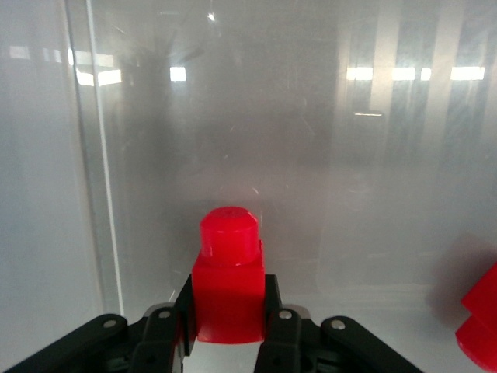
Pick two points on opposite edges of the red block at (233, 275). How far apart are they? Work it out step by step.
Real size: about 3.1 cm
Endpoints: (191, 275), (265, 275)
Size in pixels = 265 - 191 = 74 px
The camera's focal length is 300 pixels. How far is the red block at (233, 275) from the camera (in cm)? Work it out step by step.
Depth = focal length * real size / size in pixels = 300 * 3.1 / 74 = 12.6 cm
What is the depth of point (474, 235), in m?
0.162
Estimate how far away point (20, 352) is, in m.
0.189
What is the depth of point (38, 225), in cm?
16.5
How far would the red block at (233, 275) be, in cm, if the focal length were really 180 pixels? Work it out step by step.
Depth = focal length * real size / size in pixels = 180 * 3.1 / 74 = 7.5 cm
